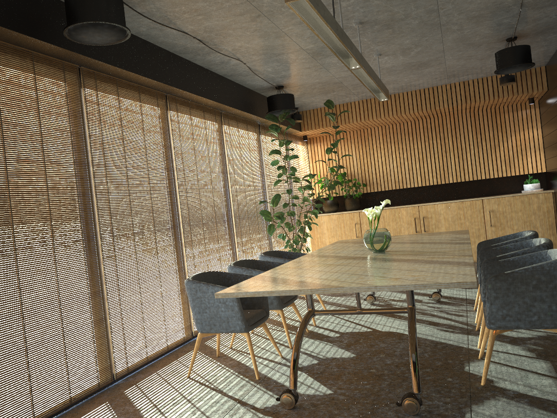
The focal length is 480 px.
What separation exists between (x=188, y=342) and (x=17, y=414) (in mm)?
2408

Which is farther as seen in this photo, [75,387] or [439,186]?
[439,186]

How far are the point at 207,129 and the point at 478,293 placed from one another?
4180 mm

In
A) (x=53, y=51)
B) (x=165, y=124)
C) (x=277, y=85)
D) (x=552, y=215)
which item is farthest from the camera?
(x=552, y=215)

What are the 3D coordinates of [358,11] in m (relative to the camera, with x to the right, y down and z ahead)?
(0.85, -2.10, 5.13)

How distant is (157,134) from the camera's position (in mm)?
5721

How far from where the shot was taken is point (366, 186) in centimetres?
1095

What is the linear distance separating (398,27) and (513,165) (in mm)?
5425

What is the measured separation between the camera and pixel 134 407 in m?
3.98

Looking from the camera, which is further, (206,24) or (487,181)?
(487,181)

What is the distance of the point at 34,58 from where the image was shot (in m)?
4.13

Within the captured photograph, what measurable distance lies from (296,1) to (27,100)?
2.39 metres

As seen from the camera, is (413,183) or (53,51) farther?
(413,183)

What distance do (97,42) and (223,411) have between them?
3.14 meters

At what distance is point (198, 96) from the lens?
6256 millimetres

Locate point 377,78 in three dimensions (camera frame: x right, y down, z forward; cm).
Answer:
(122, -162, 598)

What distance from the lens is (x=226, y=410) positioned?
12.2ft

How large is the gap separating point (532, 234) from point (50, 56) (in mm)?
5092

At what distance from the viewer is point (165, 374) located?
477cm

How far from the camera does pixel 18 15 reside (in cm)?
372

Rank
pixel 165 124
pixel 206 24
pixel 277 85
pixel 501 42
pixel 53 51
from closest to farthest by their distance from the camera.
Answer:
pixel 53 51, pixel 206 24, pixel 165 124, pixel 501 42, pixel 277 85

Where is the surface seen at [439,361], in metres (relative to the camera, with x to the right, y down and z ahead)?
(1.43, 1.35, 4.28)

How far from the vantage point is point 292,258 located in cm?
669
